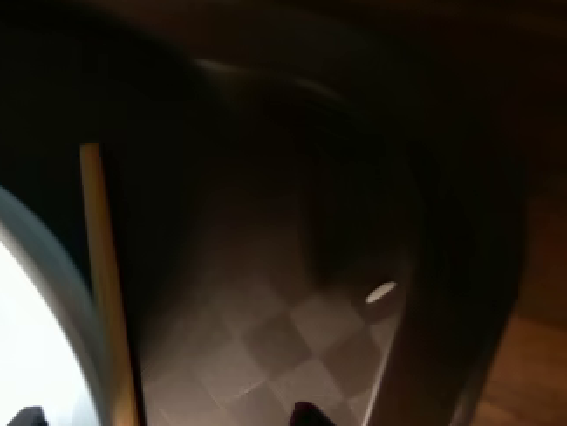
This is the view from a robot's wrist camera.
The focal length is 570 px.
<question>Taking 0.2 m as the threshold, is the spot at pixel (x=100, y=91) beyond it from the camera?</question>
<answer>Nope</answer>
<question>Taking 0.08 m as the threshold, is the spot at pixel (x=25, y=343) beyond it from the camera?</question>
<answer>Yep</answer>
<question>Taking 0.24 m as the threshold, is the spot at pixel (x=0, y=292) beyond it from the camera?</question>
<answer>Nope</answer>
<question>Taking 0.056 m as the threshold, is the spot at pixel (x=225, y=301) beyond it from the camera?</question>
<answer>Yep</answer>
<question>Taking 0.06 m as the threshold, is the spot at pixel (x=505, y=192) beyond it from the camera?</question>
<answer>Yep</answer>
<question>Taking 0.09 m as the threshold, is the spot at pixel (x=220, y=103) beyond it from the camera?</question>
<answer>Yep</answer>
